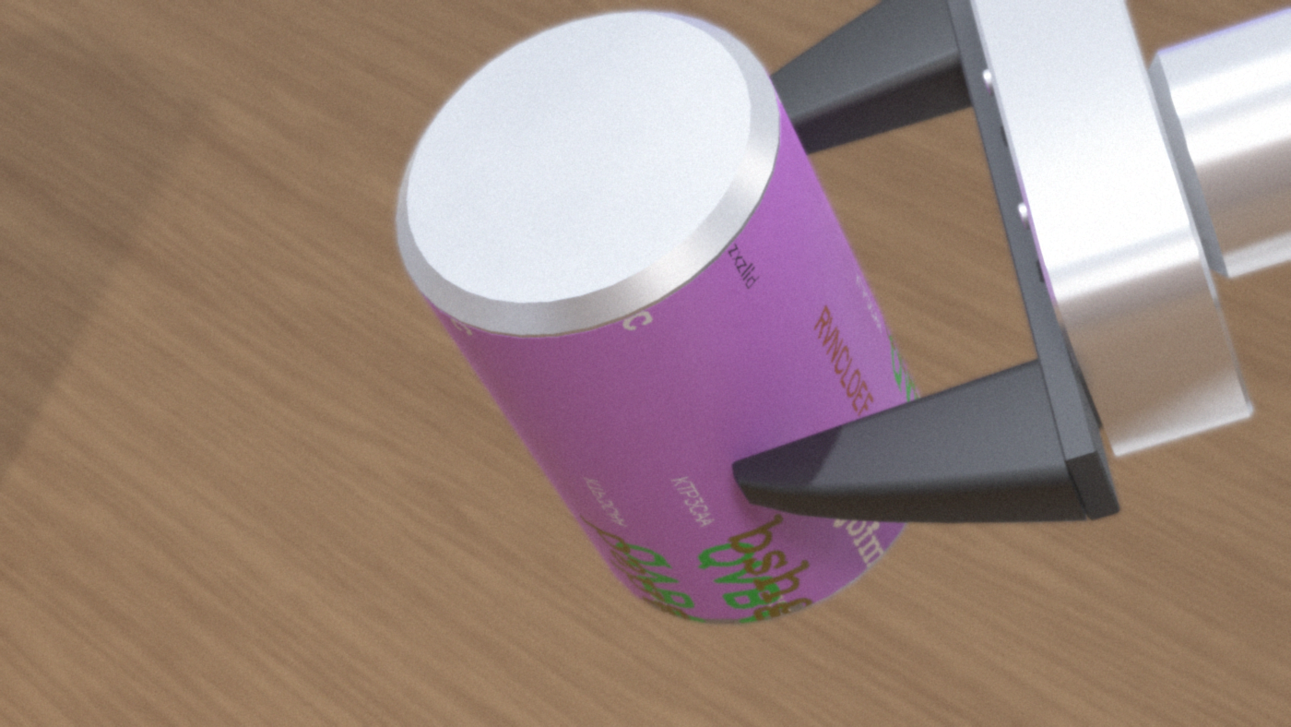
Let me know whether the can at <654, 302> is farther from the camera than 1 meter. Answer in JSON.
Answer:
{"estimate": false}
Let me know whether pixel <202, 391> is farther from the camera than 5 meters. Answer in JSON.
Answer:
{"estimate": false}
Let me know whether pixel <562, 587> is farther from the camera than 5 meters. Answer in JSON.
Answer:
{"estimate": false}
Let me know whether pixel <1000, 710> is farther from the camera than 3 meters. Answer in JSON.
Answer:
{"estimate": false}
